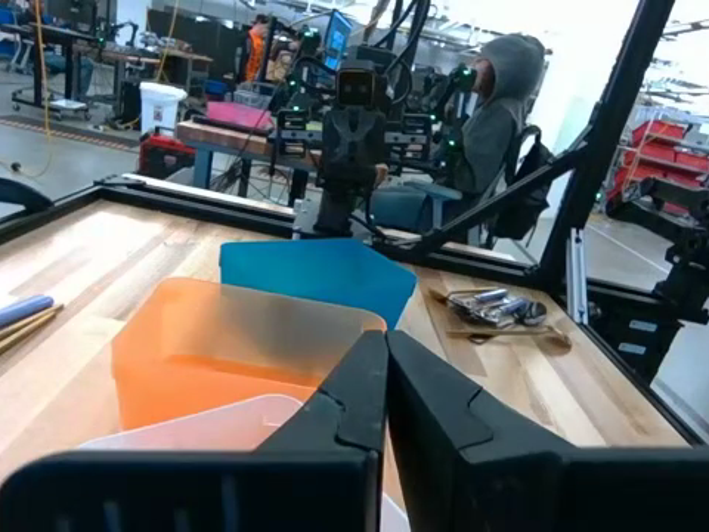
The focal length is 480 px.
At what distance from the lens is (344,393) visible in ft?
0.239

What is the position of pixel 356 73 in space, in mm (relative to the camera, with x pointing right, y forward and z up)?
(2, 570, 229)

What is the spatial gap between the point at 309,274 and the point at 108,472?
526 millimetres

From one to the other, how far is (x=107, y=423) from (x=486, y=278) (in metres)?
0.609

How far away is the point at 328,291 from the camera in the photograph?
565 mm

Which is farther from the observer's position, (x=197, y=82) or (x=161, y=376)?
(x=197, y=82)

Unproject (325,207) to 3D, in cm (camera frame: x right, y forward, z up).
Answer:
(-4.5, 73.9, 9.0)

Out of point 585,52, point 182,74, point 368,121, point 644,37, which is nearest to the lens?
point 368,121

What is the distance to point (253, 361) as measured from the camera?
385 millimetres

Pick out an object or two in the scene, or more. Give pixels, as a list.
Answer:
- person (495, 110)

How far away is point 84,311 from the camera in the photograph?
1.426 feet

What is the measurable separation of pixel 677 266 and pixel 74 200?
95.9 cm

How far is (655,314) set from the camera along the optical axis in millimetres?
798

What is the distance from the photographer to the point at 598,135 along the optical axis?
2.311 ft

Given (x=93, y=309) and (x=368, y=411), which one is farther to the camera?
(x=93, y=309)

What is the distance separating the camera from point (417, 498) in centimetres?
7.8

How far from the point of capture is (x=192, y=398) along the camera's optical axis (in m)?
0.310

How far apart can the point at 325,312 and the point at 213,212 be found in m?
0.422
